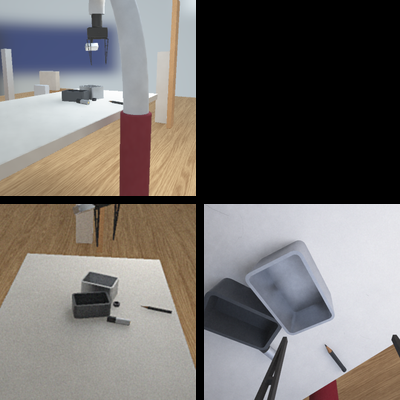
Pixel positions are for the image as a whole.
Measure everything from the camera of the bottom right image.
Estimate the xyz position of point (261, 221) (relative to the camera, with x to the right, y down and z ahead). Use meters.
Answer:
(-0.051, -0.103, 0.218)

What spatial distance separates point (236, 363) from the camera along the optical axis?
36.8 centimetres

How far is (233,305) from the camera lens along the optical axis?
28.5 centimetres

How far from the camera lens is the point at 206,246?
24.0cm

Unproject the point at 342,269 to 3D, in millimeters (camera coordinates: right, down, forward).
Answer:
(62, -49, 242)

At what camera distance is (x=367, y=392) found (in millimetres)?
1506

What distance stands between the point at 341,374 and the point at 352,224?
1.050 ft

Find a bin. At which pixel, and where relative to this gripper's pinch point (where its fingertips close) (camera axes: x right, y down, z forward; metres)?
(292,288), offset (-0.039, -0.045, 0.155)

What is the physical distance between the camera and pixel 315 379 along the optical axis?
38.8 cm

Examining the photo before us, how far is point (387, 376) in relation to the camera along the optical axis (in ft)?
4.490

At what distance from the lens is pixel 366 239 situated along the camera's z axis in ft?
0.711

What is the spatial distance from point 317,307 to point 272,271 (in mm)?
88

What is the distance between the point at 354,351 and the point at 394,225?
0.808ft

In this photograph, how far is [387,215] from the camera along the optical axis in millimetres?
200

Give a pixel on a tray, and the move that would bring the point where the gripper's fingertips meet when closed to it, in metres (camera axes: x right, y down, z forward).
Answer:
(236,316), offset (-0.135, 0.001, 0.191)

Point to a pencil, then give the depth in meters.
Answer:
[336, 359], 0.334 meters
